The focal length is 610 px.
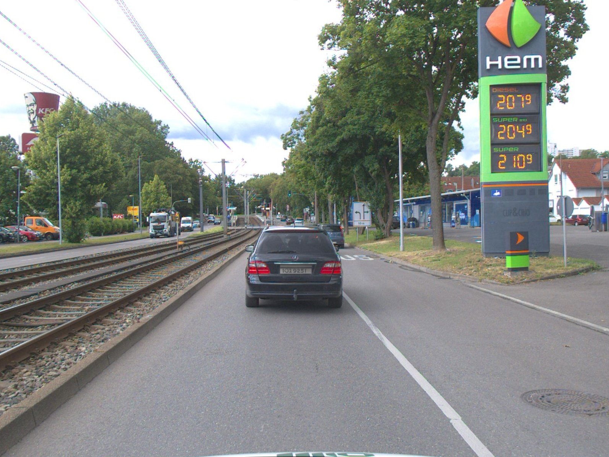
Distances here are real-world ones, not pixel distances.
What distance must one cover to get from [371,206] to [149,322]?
33.2 m

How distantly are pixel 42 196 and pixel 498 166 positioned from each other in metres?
42.6

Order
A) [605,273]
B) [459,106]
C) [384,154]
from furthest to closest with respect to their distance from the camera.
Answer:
[384,154]
[459,106]
[605,273]

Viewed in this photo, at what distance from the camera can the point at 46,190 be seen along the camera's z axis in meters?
50.8

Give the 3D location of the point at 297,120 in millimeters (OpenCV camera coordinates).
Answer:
(-909, -12842, 76322)

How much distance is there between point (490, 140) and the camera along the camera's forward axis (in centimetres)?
1931

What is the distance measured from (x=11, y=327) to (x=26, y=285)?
6684 mm

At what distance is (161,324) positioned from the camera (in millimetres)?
9329

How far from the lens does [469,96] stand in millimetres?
24255

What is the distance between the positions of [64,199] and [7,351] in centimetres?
4643

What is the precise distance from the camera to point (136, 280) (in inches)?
669

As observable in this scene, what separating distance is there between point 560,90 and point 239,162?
39.3 metres

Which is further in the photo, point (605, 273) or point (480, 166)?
point (480, 166)

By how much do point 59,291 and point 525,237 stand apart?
11.6 meters

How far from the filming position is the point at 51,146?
4972cm

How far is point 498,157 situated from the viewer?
1938 centimetres

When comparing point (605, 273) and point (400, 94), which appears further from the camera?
point (400, 94)

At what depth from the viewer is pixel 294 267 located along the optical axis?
10298mm

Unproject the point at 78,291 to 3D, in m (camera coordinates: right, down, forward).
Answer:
(-4.77, 1.26, 12.91)

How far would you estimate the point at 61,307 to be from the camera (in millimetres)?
11170

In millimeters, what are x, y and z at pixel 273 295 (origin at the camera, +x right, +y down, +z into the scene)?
(-521, 1066, 10259)

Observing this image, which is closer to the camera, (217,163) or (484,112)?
(484,112)

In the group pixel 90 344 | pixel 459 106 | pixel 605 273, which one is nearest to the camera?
pixel 90 344
